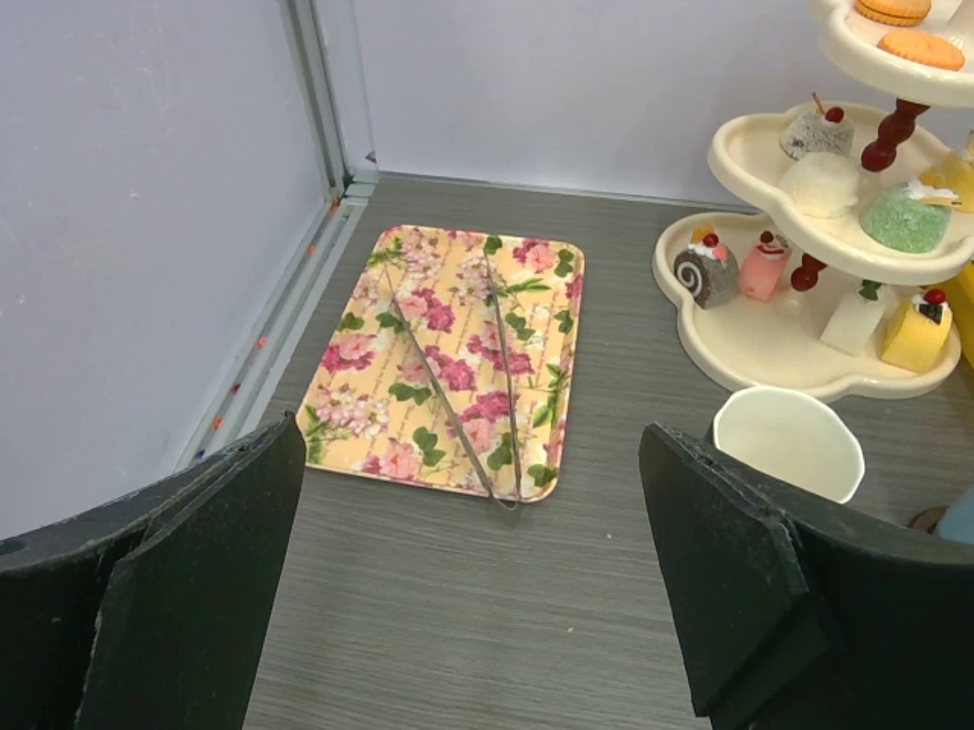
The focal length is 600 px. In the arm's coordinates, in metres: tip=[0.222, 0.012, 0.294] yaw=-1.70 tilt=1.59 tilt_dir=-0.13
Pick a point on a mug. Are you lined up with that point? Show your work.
Mug: at (783, 432)
Spot straight below the gripper: (483, 701)
Offset right in the picture ~ 0.189 m
Offset up in the picture ~ 0.128 m
Picture right, in the arm's axes = (cos(yaw), sin(yaw)) = (cos(-1.70), sin(-1.70)) = (-0.129, -0.992)
Picture up, in the arm's axes = (-sin(yaw), cos(yaw)) = (0.992, -0.129)
Move = offset right * picture right + offset up * picture up = 0.189 * (-0.129, -0.992) + 0.128 * (0.992, -0.129) = (0.103, -0.204) m
Goal = tip + move = (0.222, 0.012) + (0.103, -0.204) = (0.325, -0.192) m
Length of the move = sqrt(0.103**2 + (-0.204)**2) = 0.229 m
Lined up (within 0.02 m)? 0.229 >= 0.02, so no
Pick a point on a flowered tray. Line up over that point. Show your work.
Flowered tray: at (373, 422)
Spot straight below the gripper: (483, 701)
Offset right in the picture ~ -0.088 m
Offset up in the picture ~ 0.203 m
Picture right, in the arm's axes = (cos(yaw), sin(yaw)) = (cos(-1.70), sin(-1.70)) = (-0.129, -0.992)
Picture up, in the arm's axes = (-sin(yaw), cos(yaw)) = (0.992, -0.129)
Move = offset right * picture right + offset up * picture up = -0.088 * (-0.129, -0.992) + 0.203 * (0.992, -0.129) = (0.213, 0.061) m
Goal = tip + move = (0.222, 0.012) + (0.213, 0.061) = (0.435, 0.073) m
Length of the move = sqrt(0.213**2 + 0.061**2) = 0.222 m
Lined up to begin with (within 0.02 m)? 0.222 >= 0.02, so no
